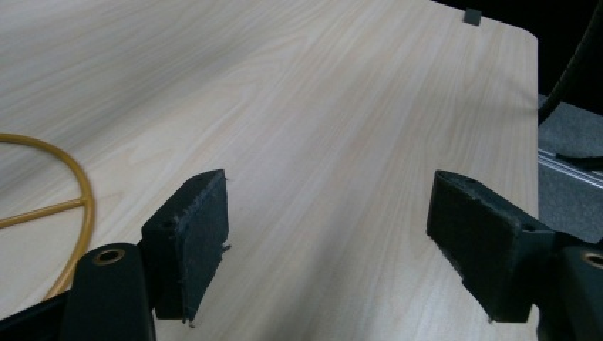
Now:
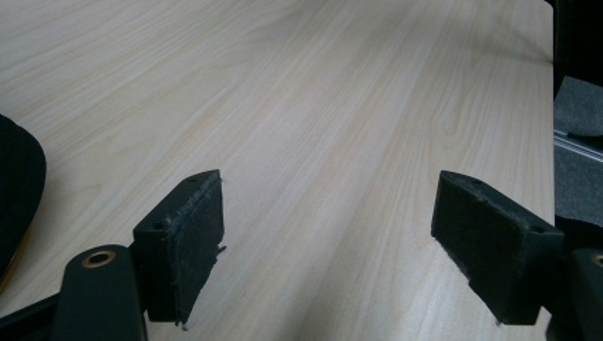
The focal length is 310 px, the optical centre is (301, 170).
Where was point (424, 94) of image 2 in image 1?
[420, 116]
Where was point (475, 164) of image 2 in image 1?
hidden
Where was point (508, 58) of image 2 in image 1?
[497, 85]
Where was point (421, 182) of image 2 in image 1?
[417, 197]
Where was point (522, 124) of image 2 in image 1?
[509, 145]
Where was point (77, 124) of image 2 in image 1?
[99, 135]
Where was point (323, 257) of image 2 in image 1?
[328, 264]
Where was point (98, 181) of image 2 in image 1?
[120, 189]
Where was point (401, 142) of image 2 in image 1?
[399, 160]
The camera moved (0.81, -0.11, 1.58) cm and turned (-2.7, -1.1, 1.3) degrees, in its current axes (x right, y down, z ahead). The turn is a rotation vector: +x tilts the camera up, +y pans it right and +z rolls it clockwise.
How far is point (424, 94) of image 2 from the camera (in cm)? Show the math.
Match in image 1: (420, 116)
Lens distortion: small
With the camera's turn undone = (420, 116) rotated by (2.7, 1.1, -1.3) degrees = (427, 98)
Disparity in y = 98 − 94 = 4 px, too small to triangulate
Depth ≈ 24.3 cm
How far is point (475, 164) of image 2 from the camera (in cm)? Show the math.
Match in image 1: hidden, so can't triangulate
Depth ≈ 20.3 cm
